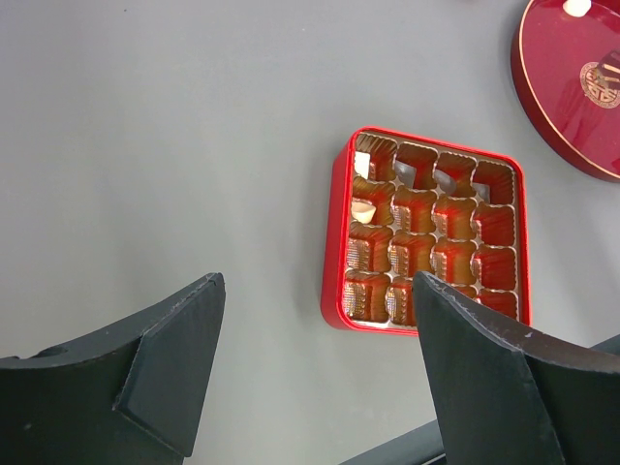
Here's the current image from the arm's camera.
Is the spot at pixel (142, 372) at a shallower depth than the spot at pixel (151, 91)?
Answer: yes
What's the distance to the spot at pixel (184, 368) from the camera position?
Answer: 10.6 centimetres
Depth of the spot at pixel (411, 125) from the viewer?
Answer: 42.6 centimetres
depth of the spot at pixel (518, 387)
Answer: 6.8 centimetres
Less than 53 centimetres between the lens and the spot at pixel (360, 294)?
Answer: yes
